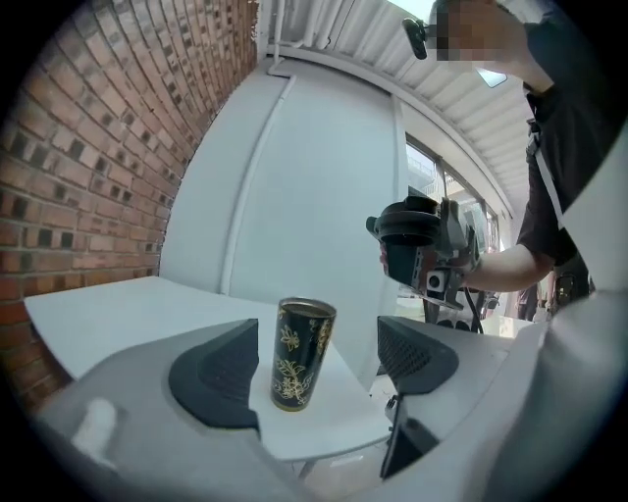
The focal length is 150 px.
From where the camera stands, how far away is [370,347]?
2.564 ft

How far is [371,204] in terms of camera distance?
823 mm

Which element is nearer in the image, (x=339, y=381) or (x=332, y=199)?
(x=339, y=381)

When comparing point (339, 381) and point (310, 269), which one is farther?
point (310, 269)

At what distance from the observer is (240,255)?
2.166 feet

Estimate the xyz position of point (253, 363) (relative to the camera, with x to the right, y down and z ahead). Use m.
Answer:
(-0.038, 0.072, 0.073)

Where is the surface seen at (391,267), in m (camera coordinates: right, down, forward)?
(0.120, 0.032, 0.220)

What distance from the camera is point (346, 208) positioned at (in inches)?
30.98

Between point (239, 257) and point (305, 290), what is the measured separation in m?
0.357

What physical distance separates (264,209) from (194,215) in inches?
14.30

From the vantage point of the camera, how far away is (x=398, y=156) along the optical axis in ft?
2.912

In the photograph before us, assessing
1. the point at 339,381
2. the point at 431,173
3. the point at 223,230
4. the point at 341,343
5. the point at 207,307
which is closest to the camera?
the point at 339,381

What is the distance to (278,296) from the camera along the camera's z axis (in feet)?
2.253

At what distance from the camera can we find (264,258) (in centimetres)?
68.3

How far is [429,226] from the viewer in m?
0.129

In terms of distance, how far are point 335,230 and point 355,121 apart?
0.831 m

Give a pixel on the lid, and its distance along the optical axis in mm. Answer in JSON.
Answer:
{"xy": [406, 230], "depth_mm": 140}

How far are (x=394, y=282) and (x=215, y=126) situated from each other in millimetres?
1442
